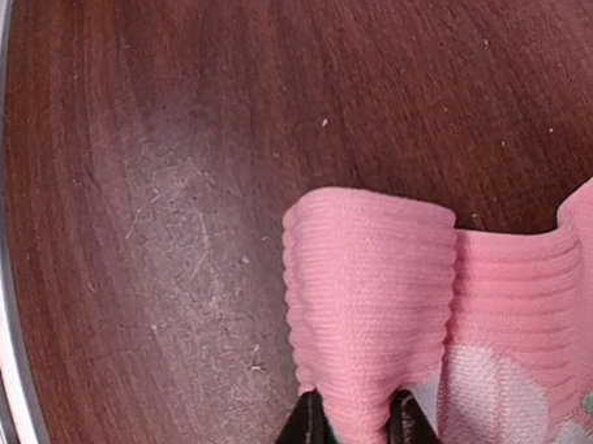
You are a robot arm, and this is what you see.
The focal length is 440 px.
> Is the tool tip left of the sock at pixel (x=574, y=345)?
Yes
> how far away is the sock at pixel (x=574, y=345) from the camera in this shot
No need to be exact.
11 cm
